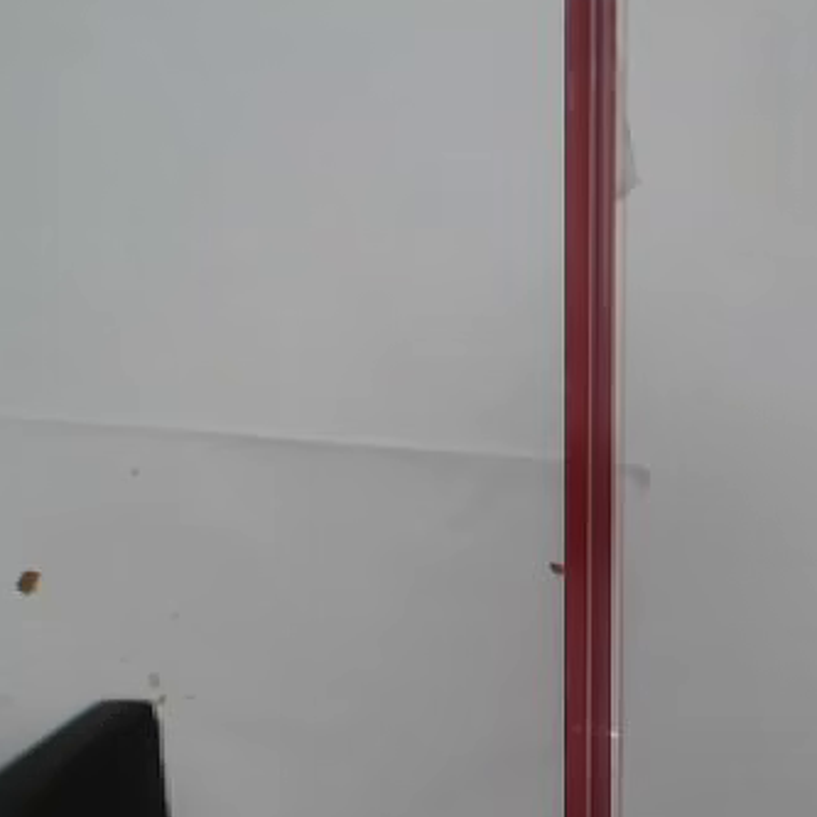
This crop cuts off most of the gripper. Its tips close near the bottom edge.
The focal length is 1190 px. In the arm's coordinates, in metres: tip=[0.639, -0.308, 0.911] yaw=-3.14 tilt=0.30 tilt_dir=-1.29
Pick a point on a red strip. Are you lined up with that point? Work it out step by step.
Red strip: pixel (592, 479)
Where the gripper would land: (626, 557)
Gap right in the image ~ -0.008 m
Gap up in the image ~ 0.017 m
Image right, in the arm's axes = (cos(yaw), sin(yaw)) = (cos(-3.14), sin(-3.14)) = (-1.000, -0.002)
Image up, in the arm's axes = (-sin(yaw), cos(yaw)) = (0.002, -1.000)
Move = gap right * image right + gap up * image up = -0.008 * (-1.000, -0.002) + 0.017 * (0.002, -1.000) = (0.008, -0.017) m
Target = tip + move = (0.639, -0.308) + (0.008, -0.017) = (0.647, -0.325) m
Distance to move = sqrt(0.008**2 + (-0.017)**2) = 0.019 m
Lined up (within 0.02 m)? 0.019 < 0.02, so yes
